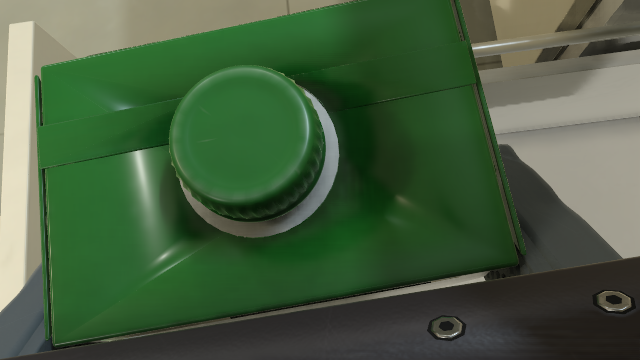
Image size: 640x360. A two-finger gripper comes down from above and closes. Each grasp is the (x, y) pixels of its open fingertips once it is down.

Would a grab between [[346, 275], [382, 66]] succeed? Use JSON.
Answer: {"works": false, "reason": "slips"}

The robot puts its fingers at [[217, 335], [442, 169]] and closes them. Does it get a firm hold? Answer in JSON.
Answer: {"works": false, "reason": "misses"}

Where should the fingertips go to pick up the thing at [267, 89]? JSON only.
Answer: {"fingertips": [[149, 233], [361, 75]]}

